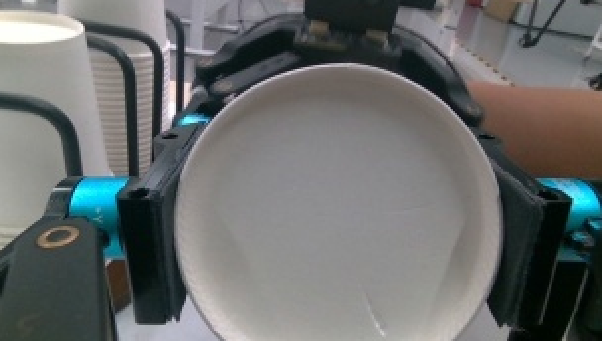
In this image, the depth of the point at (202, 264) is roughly 3.1 inches.
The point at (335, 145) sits 3.2 inches from the camera.
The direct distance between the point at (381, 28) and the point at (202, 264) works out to 6.1 inches.
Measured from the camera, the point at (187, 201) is 3.2 inches away.
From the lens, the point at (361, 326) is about 3.2 inches away.
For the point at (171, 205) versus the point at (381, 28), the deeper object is the point at (381, 28).
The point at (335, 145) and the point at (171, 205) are 1.3 inches apart.
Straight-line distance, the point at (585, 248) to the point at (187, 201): 2.7 inches.
